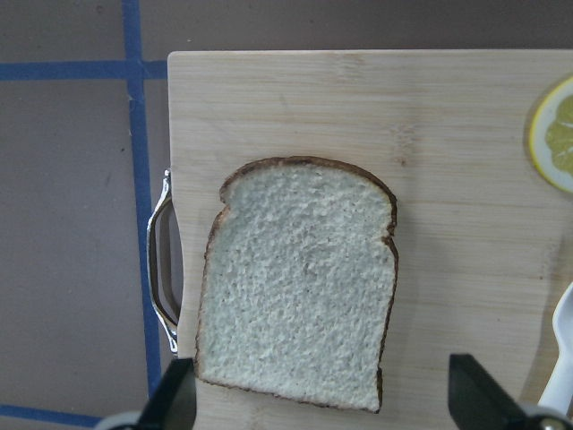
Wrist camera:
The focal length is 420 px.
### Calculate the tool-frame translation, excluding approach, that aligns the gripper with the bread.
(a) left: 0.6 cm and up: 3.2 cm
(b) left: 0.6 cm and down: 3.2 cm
(a)

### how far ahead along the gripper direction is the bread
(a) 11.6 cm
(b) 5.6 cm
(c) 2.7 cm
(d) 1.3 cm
(b)

